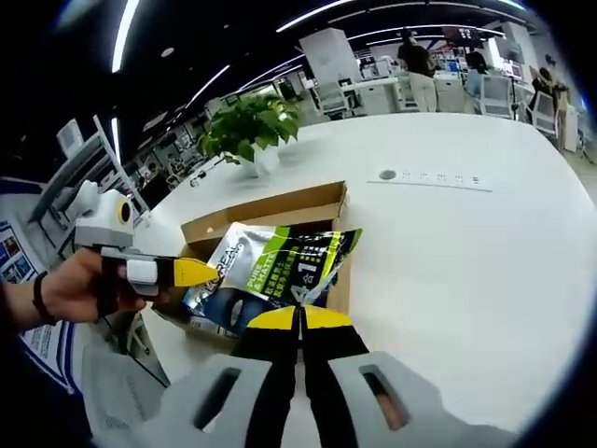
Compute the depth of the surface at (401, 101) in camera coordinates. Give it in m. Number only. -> 2.182
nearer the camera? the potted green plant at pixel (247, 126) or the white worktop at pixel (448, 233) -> white worktop
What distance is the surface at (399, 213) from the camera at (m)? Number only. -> 0.317
